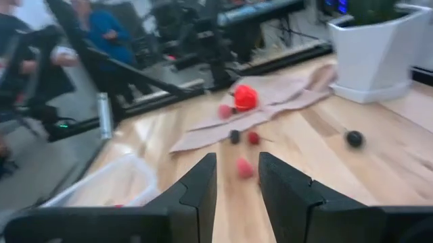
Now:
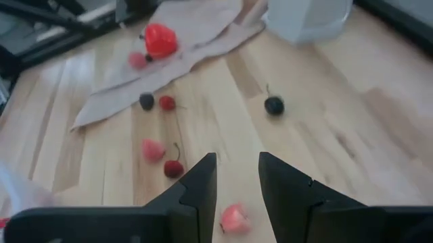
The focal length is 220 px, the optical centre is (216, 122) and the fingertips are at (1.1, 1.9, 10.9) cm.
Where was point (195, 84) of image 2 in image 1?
[276, 128]
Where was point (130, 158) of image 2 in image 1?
[221, 175]
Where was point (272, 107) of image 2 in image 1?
[354, 139]
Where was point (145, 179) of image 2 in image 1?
[237, 191]
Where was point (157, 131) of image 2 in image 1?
[245, 158]
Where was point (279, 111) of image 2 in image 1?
[359, 142]
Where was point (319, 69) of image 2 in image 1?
[388, 118]
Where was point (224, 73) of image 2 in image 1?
[300, 121]
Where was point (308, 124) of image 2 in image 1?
[390, 154]
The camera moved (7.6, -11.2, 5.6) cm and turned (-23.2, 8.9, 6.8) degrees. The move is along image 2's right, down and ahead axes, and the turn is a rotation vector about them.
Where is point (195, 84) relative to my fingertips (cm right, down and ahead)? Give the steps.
Same point in image 1: (276, 128)
Lens distortion: small
Without the rotation = (276, 128) rotated by (23.2, -8.9, -6.8) degrees = (238, 30)
Shift in y = 30 - 84 = -54 px
Pixels from centre = 30 - 122 = -92 px
Depth = (focal length * move down - pixels from centre * move ahead) / shift = (220 * (-11.2) - (-92) * 5.6) / (-54) = (-2464 - (-515.2)) / (-54) = -1948.8 / (-54) = 36.1 cm
Right of the camera = (x - centre x) * depth / focal length = (195 - 216) * 36.1 / 220 = -3.4 cm
Down from the camera = (y - centre y) * depth / focal length = (84 - 122) * 36.1 / 220 = -6.2 cm
From the fingertips = (right, down, depth) - fingertips = (-3.4, -6.2, 36.1) - (1.1, 1.9, 10.9) = (-4.5, -8.1, 25.2) cm
Between the fingers? no
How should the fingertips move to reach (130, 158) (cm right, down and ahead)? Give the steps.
Same point in image 1: (221, 175)
Lens distortion: small
Without the rotation = (221, 175) rotated by (23.2, -8.9, -6.8) degrees = (187, 86)
Shift in y = 86 - 158 = -72 px
Pixels from centre = 86 - 122 = -36 px
Depth = (focal length * move down - pixels from centre * move ahead) / shift = (220 * (-11.2) - (-36) * 5.6) / (-72) = (-2464 - (-201.6)) / (-72) = -2262.4 / (-72) = 31.4 cm
Right of the camera = (x - centre x) * depth / focal length = (130 - 216) * 31.4 / 220 = -12.3 cm
Down from the camera = (y - centre y) * depth / focal length = (158 - 122) * 31.4 / 220 = 5.1 cm
From the fingertips = (right, down, depth) - fingertips = (-12.3, 5.1, 31.4) - (1.1, 1.9, 10.9) = (-13.4, 3.2, 20.5) cm
Between the fingers? no
